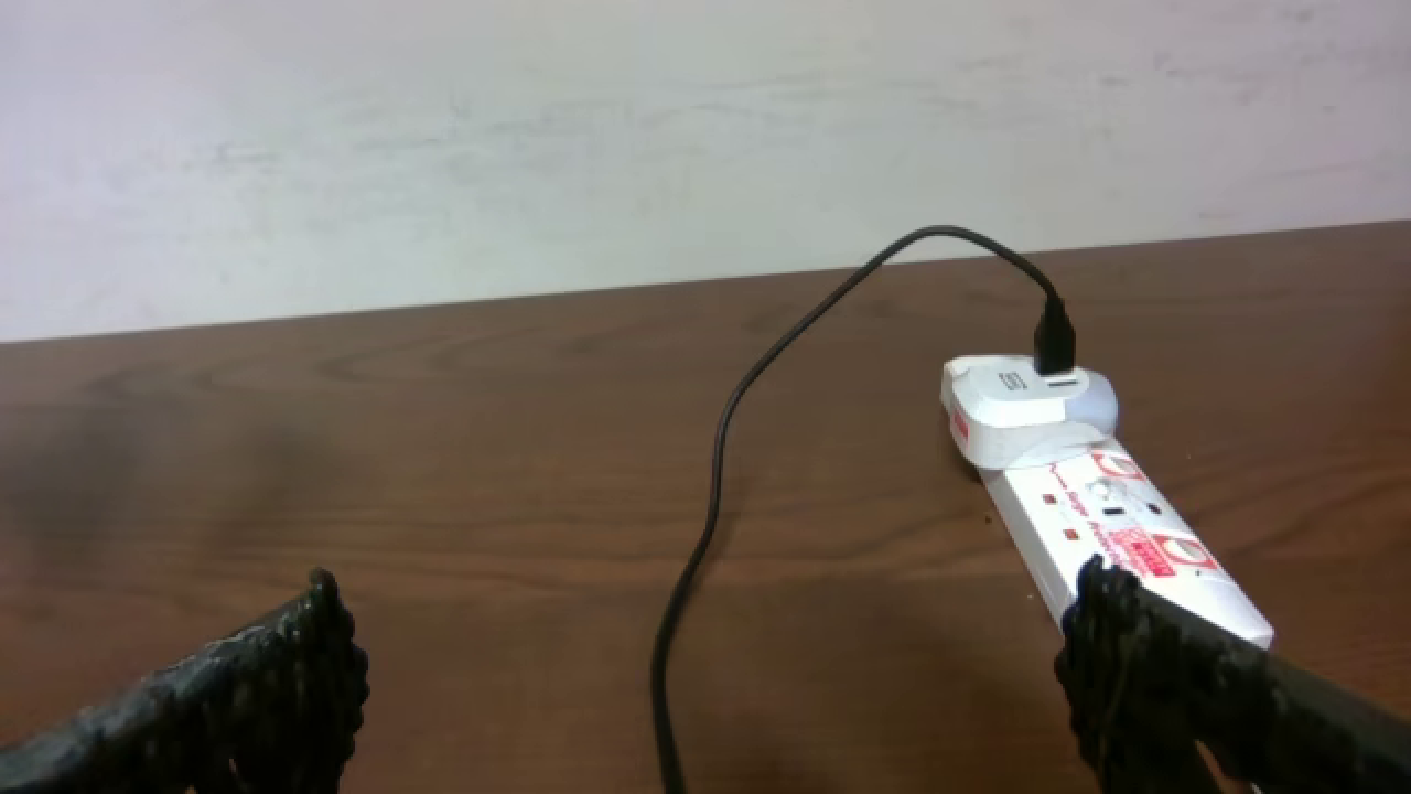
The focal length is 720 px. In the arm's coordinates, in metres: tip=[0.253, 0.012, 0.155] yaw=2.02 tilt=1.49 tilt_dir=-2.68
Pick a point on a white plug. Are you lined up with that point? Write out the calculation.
White plug: at (1026, 402)
Spot straight below the gripper: below the image
Error right in the image ~ 0.133 m
Error up in the image ~ 0.211 m
Image right, in the arm's axes = (cos(yaw), sin(yaw)) = (cos(2.02), sin(2.02)) = (-0.434, 0.901)
Image up, in the arm's axes = (-sin(yaw), cos(yaw)) = (-0.901, -0.434)
Move = error right * image right + error up * image up = 0.133 * (-0.434, 0.901) + 0.211 * (-0.901, -0.434) = (-0.248, 0.028) m
Goal = tip + move = (0.253, 0.012) + (-0.248, 0.028) = (0.005, 0.040) m
Length of the move = sqrt((-0.248)**2 + 0.028**2) = 0.250 m
Lined up (within 0.02 m)? 0.250 >= 0.02, so no
